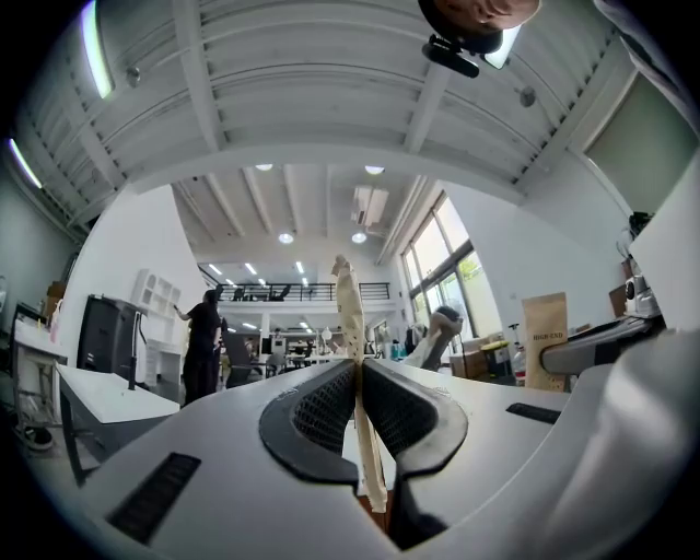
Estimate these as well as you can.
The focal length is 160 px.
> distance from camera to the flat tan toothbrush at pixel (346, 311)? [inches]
4.1 in.
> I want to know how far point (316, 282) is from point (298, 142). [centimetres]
568.8 cm.
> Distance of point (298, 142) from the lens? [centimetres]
111.7 cm.
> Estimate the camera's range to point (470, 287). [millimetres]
3161 mm.
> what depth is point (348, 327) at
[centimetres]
10.3 cm.
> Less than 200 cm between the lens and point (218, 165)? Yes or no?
Yes.
